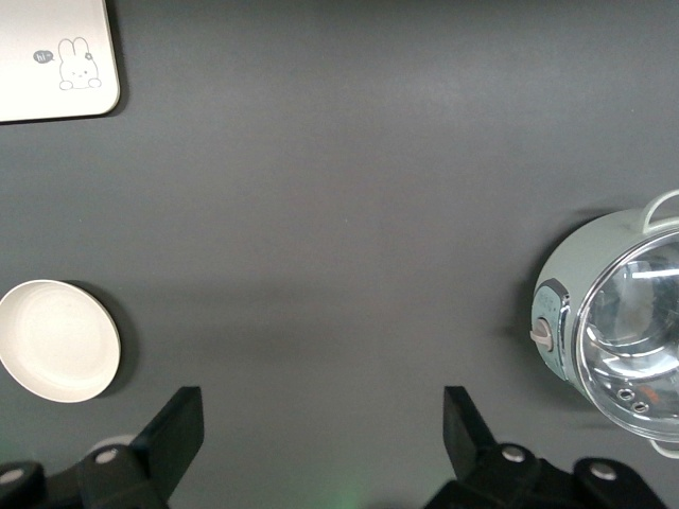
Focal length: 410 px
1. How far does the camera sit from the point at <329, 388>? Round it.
Maybe 0.62 meters.
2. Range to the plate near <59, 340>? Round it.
Roughly 0.64 meters.
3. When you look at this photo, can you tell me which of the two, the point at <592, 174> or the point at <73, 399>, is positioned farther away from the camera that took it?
The point at <73, 399>, by depth.
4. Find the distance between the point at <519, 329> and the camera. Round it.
Estimated at 0.58 meters.
